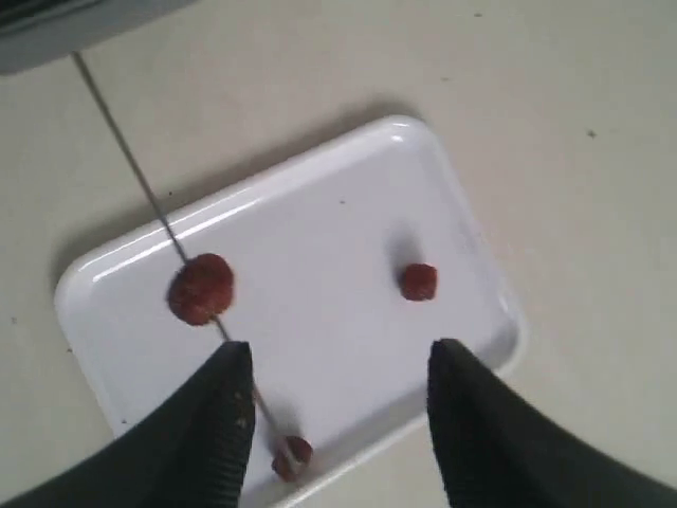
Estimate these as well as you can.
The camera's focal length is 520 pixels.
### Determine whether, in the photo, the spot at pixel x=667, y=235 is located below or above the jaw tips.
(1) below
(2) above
2

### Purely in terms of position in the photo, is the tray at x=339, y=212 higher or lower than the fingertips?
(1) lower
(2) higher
2

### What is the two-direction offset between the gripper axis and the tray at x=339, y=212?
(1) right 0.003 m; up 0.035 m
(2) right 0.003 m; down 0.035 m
2

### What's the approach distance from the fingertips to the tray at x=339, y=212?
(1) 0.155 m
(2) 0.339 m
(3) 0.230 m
3

